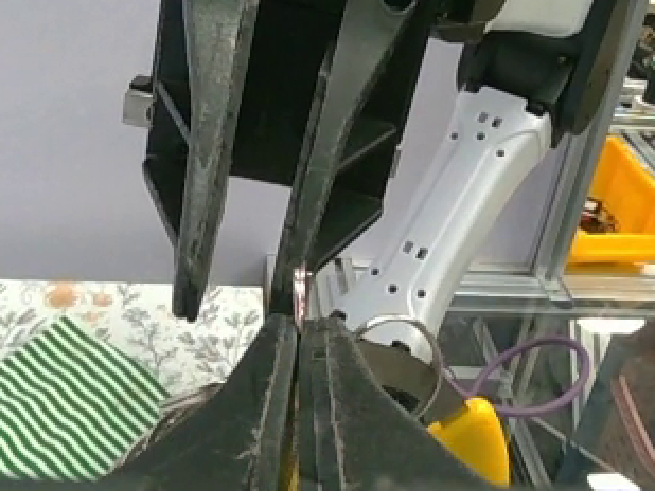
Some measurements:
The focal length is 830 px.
Can you see whether pixel (475, 22) or pixel (503, 240) is farther from the camera? Answer: Pixel (503, 240).
Answer this for the image: pixel (278, 3) closer to the camera than pixel (573, 123)? (yes/no) Answer: Yes.
Estimate depth: pixel (367, 354). (in m) Answer: Roughly 0.507m.
How much distance separates the camera from pixel (187, 244)? (in m) Answer: Roughly 0.163m.
What's the distance to pixel (289, 417) from the camera position? (in m) Answer: Roughly 0.098m.
Distance of pixel (475, 22) relative to pixel (187, 244)? (in m) Answer: Roughly 0.216m.
